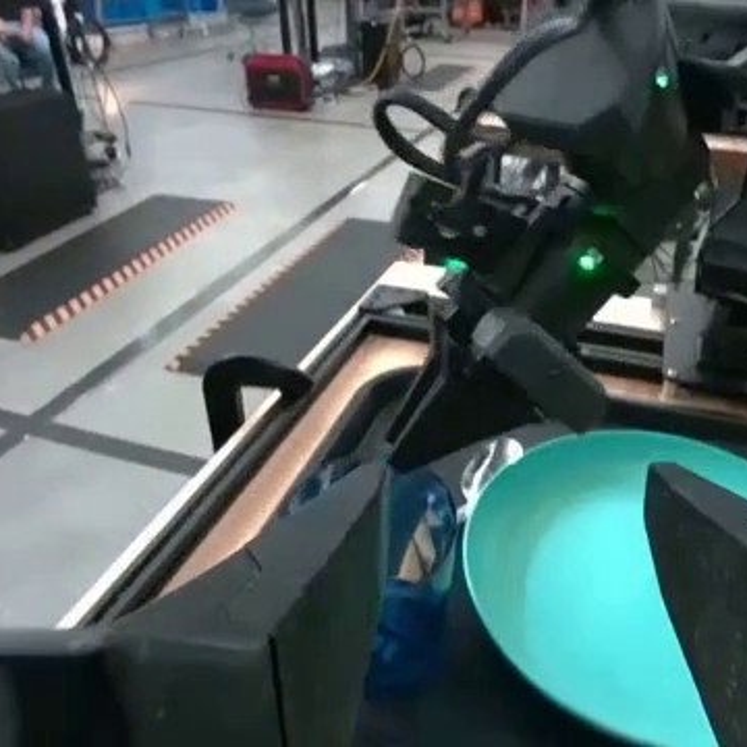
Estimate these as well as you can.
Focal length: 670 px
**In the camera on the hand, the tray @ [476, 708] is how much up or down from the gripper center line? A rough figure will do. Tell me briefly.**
Just 0.24 m down.

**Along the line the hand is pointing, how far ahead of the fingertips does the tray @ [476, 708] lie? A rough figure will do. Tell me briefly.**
0.19 m forward.

